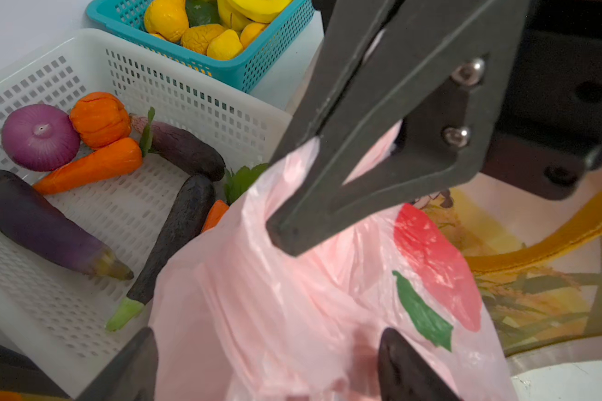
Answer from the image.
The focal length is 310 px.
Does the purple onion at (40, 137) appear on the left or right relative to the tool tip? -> left
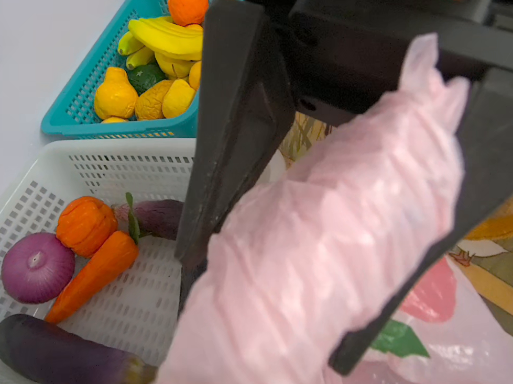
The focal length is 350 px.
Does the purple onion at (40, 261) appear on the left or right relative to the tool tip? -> left
